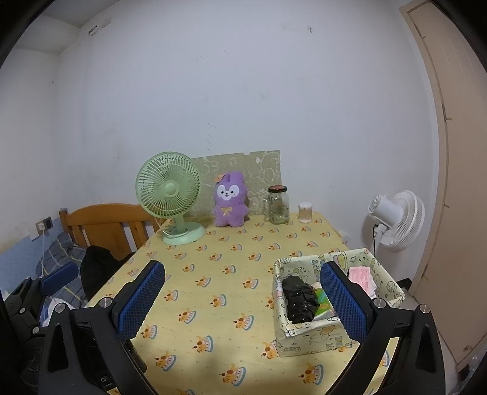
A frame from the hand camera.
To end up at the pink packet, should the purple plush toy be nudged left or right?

right

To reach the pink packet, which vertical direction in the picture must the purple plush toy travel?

down

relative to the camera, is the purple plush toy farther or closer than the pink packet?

farther

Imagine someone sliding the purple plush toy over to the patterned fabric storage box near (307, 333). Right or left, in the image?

right

